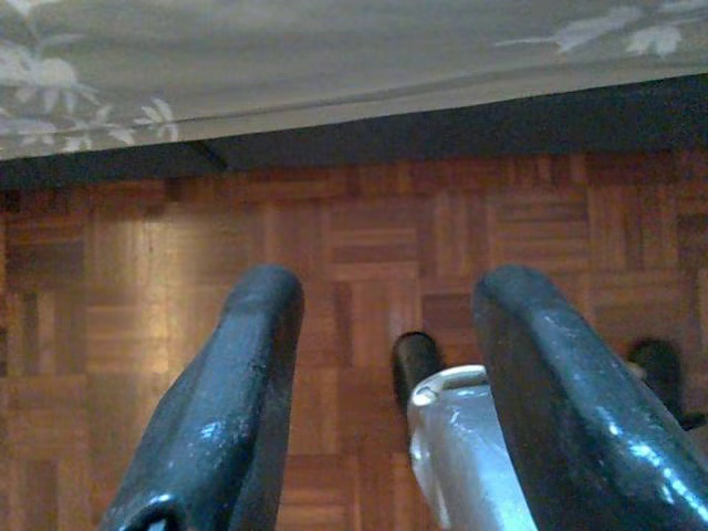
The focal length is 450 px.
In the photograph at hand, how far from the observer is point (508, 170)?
0.64m

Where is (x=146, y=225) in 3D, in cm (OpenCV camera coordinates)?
(-30.8, -6.5, 66.2)

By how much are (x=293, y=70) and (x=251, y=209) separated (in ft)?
1.08

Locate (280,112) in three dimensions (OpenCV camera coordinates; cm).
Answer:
(-6.8, -14.3, 40.8)

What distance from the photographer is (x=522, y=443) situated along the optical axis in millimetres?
79

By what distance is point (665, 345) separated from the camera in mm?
621

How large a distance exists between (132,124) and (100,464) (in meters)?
0.52

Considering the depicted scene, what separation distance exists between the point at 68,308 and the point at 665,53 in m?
0.78

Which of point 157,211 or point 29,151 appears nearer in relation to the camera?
point 29,151

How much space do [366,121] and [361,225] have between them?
22.0cm

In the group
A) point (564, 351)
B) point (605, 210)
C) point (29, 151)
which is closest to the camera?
point (564, 351)

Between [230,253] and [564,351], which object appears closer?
[564,351]

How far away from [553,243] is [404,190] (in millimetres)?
227

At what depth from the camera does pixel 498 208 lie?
642 millimetres

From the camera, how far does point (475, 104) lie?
423 millimetres

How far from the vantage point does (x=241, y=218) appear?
25.89 inches

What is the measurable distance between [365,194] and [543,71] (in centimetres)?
31.6

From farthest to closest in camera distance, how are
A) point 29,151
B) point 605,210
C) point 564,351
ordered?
point 605,210
point 29,151
point 564,351

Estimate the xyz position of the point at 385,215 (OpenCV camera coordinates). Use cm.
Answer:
(4.4, -7.8, 64.9)

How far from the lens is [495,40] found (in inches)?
13.03

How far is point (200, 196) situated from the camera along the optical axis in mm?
657

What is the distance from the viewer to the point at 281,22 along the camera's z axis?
305mm
